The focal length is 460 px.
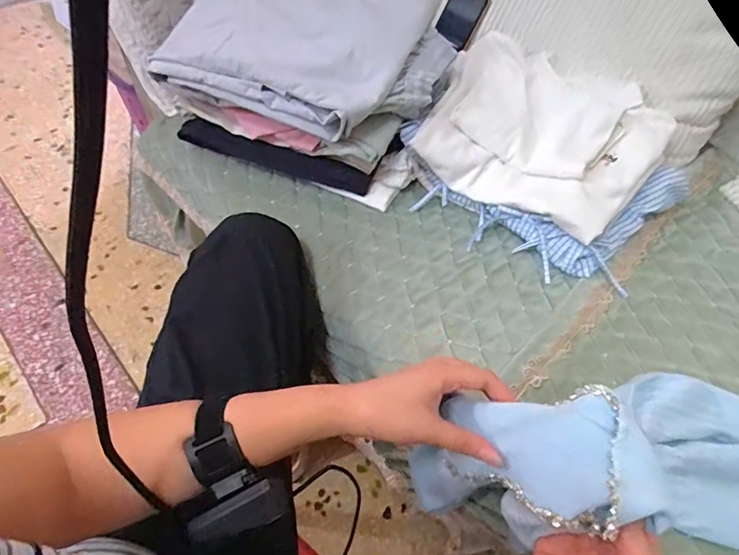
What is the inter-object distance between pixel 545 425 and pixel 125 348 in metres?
0.96

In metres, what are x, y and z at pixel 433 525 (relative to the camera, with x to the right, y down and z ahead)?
(0.115, 0.447, 0.827)

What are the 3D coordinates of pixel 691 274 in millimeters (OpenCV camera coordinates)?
(449, -5, 637)

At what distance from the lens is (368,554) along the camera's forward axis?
793mm

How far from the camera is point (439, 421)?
355mm

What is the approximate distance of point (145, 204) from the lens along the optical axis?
4.451 feet

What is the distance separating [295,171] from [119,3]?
0.46 meters

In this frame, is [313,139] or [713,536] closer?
[713,536]

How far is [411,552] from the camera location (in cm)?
80.0

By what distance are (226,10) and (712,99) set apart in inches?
30.64

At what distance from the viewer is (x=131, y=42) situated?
885 millimetres

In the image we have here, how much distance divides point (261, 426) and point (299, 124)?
436 mm

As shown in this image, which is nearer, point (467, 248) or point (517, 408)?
point (517, 408)

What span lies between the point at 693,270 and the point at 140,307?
1126 mm

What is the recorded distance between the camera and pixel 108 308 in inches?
43.76

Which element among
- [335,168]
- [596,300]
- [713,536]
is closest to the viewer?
[713,536]

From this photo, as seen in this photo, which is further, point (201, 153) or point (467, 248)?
point (201, 153)

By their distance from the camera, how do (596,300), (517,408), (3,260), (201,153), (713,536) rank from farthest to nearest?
(3,260) → (201,153) → (596,300) → (713,536) → (517,408)

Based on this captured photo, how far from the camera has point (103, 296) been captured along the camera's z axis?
112.2cm

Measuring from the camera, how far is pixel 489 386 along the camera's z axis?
0.37 m

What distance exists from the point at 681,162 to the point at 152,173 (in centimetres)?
96.4

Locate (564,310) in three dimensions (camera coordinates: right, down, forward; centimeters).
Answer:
(24.9, 4.2, 58.5)

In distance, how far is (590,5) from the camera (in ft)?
2.50
